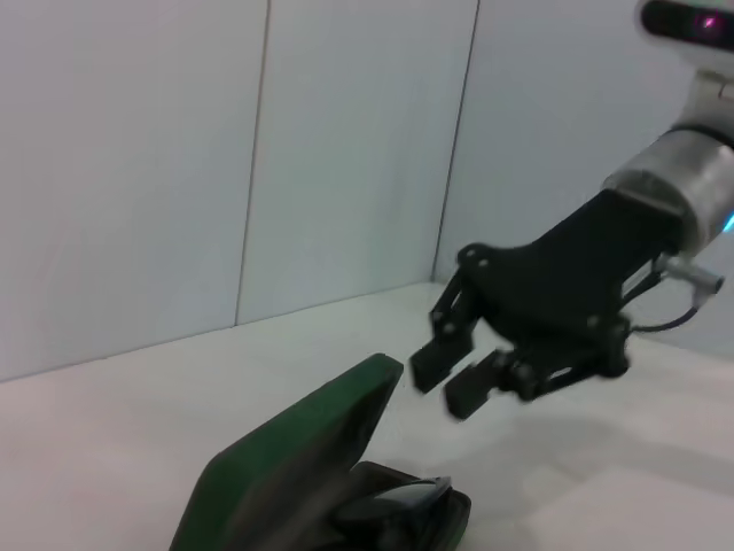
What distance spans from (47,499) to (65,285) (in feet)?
0.560

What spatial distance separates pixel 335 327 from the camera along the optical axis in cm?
67.1

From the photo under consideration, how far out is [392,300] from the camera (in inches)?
31.98

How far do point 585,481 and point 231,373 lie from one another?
0.257 m

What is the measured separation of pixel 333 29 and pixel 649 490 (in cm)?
45.3

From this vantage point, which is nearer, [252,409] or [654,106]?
[252,409]

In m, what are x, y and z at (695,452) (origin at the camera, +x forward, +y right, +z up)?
(0.501, 0.238, -0.124)

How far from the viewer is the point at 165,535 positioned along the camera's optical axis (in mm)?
323

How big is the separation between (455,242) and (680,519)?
21.96 inches

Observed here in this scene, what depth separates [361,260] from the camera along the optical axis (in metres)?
0.784

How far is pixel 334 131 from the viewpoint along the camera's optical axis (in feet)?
2.205

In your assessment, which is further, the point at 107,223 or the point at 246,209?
the point at 246,209

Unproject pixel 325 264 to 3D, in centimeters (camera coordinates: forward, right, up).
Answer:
(72.3, -3.6, 1.5)

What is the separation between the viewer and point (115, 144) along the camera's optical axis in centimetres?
46.9

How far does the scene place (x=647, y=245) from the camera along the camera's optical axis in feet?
1.044

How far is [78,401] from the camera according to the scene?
17.46 inches

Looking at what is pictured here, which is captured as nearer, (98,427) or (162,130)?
(98,427)

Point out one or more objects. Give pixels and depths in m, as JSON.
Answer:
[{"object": "case", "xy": [310, 476], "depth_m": 0.300}]
